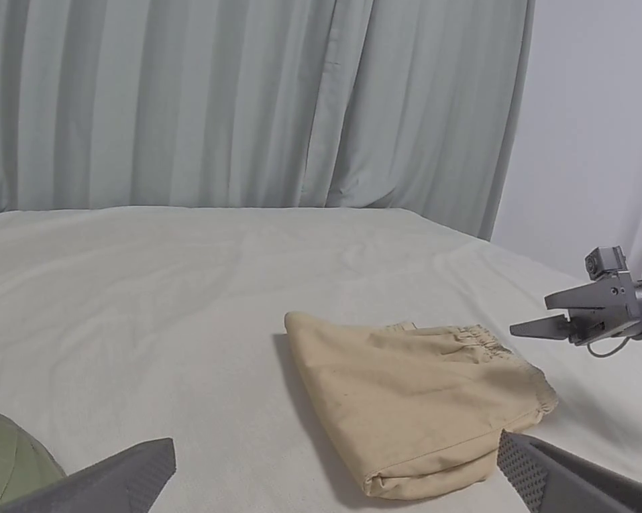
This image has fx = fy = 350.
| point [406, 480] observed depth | 0.227 m |
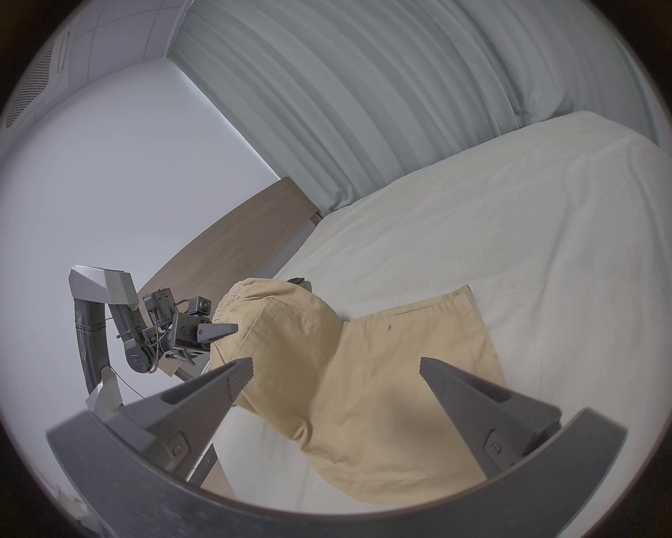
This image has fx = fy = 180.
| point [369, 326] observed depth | 0.319 m |
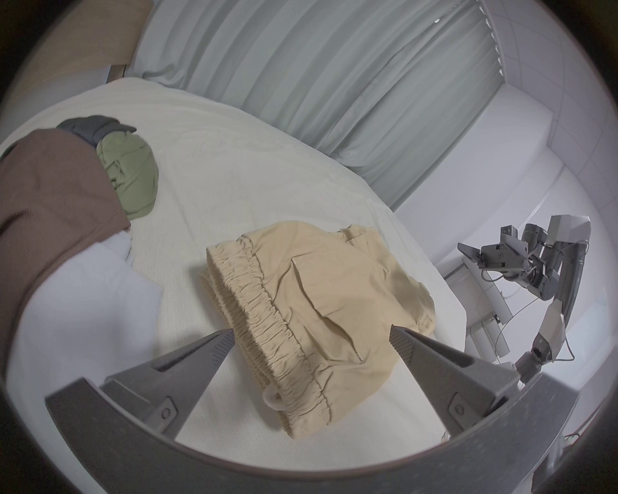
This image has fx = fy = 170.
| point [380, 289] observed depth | 0.258 m |
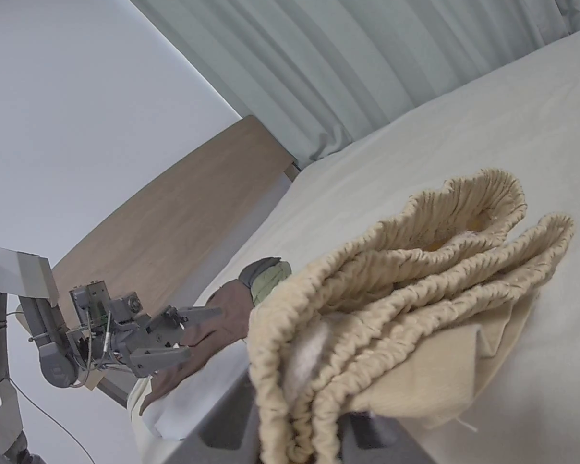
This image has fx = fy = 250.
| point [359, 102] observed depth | 1.090 m |
